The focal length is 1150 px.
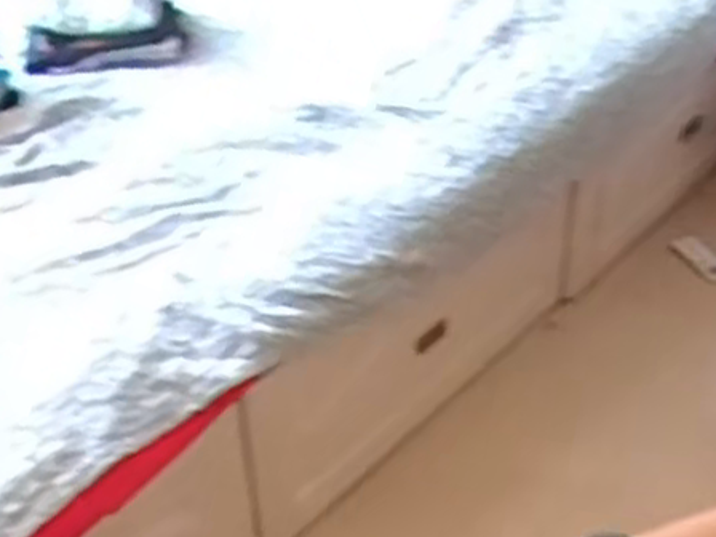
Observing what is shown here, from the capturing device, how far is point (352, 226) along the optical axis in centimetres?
153.1

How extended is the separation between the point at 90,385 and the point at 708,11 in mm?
1220

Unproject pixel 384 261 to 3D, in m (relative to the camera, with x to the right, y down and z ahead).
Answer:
(0.034, -0.009, 1.514)

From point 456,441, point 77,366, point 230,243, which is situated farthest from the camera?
point 456,441

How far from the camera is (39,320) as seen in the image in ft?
4.624

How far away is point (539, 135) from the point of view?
170.1cm

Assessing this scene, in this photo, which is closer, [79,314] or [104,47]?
[79,314]

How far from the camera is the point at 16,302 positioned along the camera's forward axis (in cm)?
142.8

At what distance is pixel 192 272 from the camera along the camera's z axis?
1.468m

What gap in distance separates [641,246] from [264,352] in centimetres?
78.6

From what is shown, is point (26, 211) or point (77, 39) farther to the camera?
point (77, 39)

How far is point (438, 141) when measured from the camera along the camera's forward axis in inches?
65.48

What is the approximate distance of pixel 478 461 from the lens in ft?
5.591

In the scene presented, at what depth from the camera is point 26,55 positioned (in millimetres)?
1841

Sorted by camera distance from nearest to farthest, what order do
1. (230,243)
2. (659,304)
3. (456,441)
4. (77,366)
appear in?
(77,366) → (230,243) → (456,441) → (659,304)

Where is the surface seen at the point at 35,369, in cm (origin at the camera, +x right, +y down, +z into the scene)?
(-38.1, 12.0, 133.6)

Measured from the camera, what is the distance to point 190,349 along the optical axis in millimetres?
1382

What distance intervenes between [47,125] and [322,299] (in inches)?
21.37

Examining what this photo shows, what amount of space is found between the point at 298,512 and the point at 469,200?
496 mm

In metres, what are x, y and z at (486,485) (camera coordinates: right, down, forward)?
(0.191, 0.322, 1.710)

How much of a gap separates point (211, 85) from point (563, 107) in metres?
0.544

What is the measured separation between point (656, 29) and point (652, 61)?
3.18 inches

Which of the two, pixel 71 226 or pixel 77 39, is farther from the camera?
pixel 77 39
